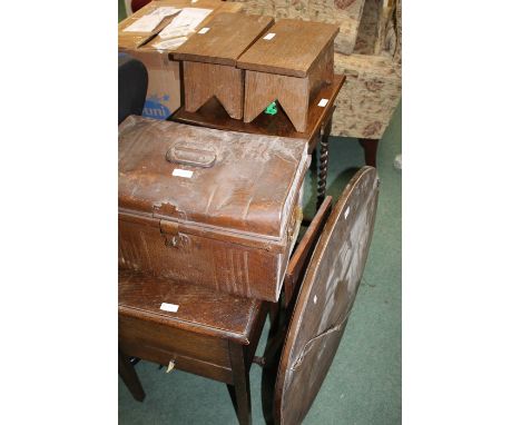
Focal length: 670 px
Operator: What's the distance between the point at (370, 297) and the table drawer seen at (173, 342)?
A. 173 cm
B. 320 cm
C. 94 cm
Robot: C
Operator: Please identify which of the point at (166, 105) and the table drawer seen at (173, 342) is nearest the camera.
A. the point at (166, 105)
B. the table drawer seen at (173, 342)
Robot: B
Operator: How much distance separates the camera from the point at (370, 297)?
A. 478 cm
B. 239 cm
C. 60 cm
D. 120 cm
Robot: B
Operator: depth of the point at (166, 137)
A. 163 cm
B. 276 cm
Robot: A
Operator: In this picture, how far from the camera is the point at (234, 282)?
A. 87 cm
B. 157 cm
Robot: B
